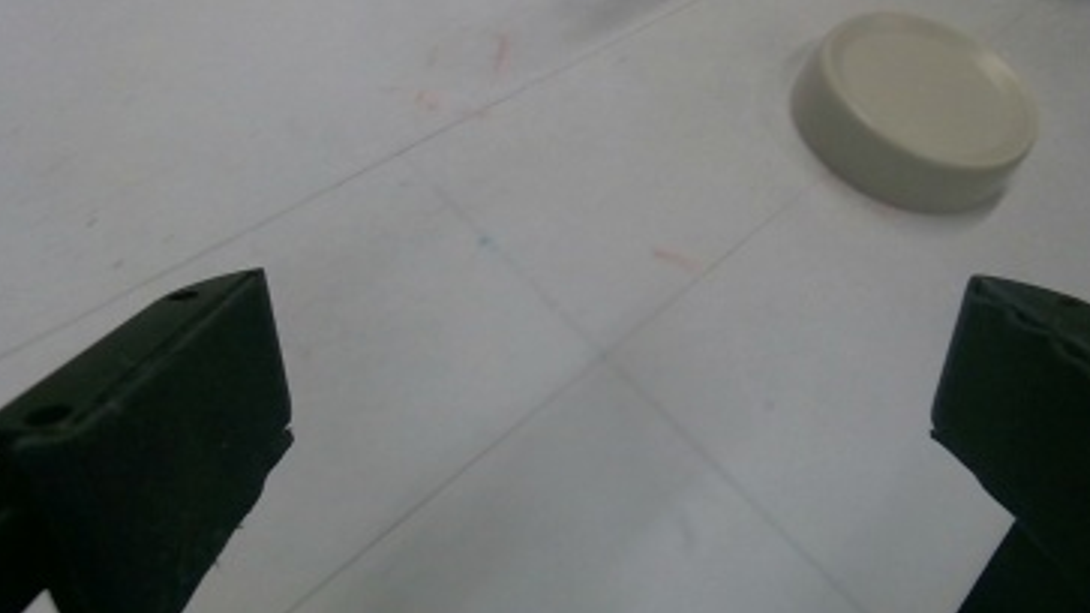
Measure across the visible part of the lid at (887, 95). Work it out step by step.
Actual span ≈ 7.8 cm
Opposite edges: (817, 49), (1007, 176)
Span in pixels = √((1007 - 817)² + (176 - 49)²) = 229 px
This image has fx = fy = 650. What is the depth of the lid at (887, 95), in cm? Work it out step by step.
Distance = focal length · actual span / span in pixels = 650 · 7.8 / 229 = 22.1 cm
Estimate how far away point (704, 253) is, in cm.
20.3
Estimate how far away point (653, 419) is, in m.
0.173
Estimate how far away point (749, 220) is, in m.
0.213
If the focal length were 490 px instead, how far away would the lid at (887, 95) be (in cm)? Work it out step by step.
Distance = focal length · actual span / span in pixels = 490 · 7.8 / 229 = 16.7 cm
